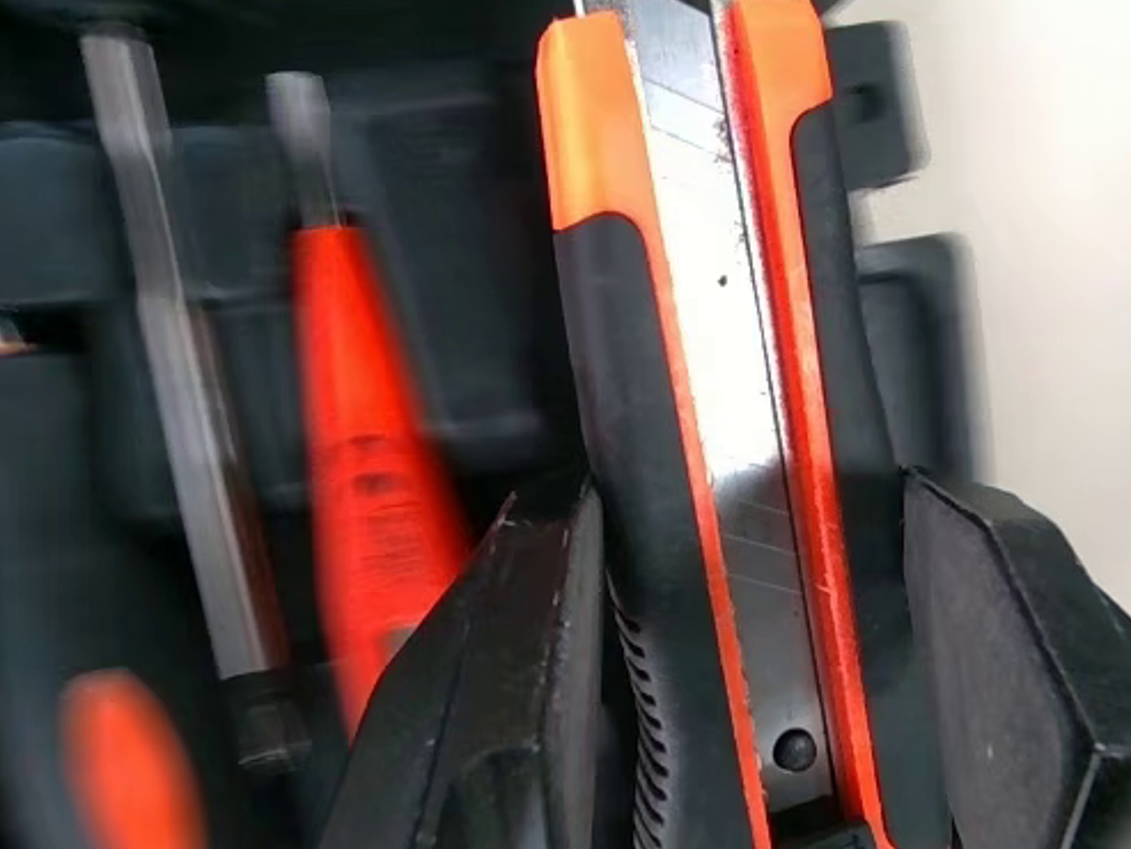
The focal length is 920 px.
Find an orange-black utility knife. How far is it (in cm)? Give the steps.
Pixel: (794, 818)
Opposite edges: (587, 446), (881, 410)
Size in pixels = √((881 − 587)² + (446 − 410)²) = 296 px
True size ≈ 3.3 cm
Distance = focal length × true size ÷ size in pixels = 920 × 3.3 ÷ 296 = 10.3 cm
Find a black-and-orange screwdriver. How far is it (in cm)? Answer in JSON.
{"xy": [391, 526], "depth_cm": 10.6}
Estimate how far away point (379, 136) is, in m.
0.104
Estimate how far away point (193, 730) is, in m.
0.110
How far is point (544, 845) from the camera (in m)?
0.064
